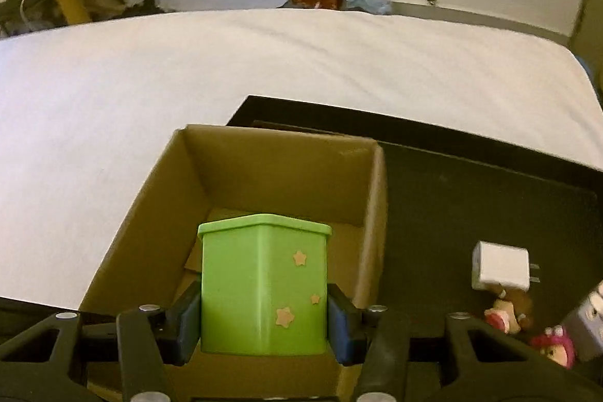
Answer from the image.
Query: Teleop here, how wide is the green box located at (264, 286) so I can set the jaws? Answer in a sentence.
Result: I'd estimate 4.0 centimeters.
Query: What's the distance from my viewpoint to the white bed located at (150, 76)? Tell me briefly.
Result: About 52.4 centimeters from the camera.
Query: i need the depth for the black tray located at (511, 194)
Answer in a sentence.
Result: It's about 31.9 centimeters away.
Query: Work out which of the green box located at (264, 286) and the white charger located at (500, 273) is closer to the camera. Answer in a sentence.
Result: The closer one is the green box.
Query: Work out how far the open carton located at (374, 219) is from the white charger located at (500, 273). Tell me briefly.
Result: About 13.3 centimeters.
